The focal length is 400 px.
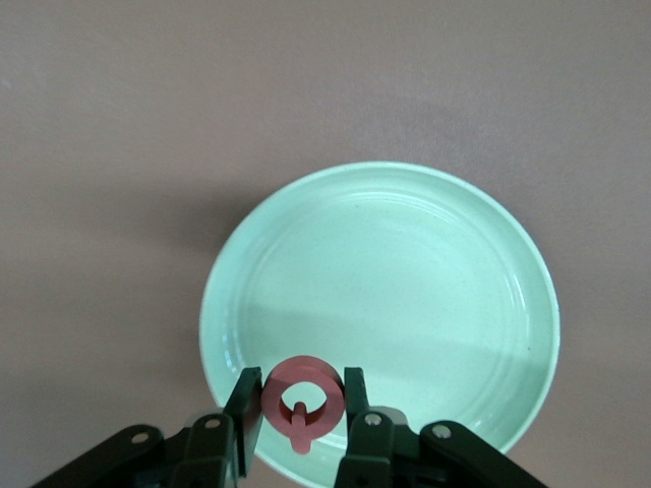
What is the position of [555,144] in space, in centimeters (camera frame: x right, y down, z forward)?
(12.7, -5.6, 21.8)

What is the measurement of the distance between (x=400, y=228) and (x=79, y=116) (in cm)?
19.7

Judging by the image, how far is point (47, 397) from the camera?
0.257 metres

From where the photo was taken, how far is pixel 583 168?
219mm

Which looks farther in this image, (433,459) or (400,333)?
(400,333)

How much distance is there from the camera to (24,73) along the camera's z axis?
225mm

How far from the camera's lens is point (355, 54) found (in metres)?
0.215

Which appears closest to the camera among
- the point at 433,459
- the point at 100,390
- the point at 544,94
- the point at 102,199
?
the point at 433,459

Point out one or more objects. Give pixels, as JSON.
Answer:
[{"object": "pink-red round capital", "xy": [299, 398]}]

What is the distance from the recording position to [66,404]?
0.258 metres

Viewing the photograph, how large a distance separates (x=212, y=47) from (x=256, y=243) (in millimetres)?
112

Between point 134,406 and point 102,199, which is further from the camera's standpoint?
point 134,406

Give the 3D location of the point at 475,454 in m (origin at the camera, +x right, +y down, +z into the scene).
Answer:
(0.037, 0.053, 0.098)

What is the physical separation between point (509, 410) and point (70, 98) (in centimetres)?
31.1

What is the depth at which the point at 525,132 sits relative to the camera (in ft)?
0.714

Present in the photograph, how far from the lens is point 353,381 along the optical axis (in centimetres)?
14.2

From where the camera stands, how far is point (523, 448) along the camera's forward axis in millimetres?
247

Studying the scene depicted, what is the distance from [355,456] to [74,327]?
22.9cm
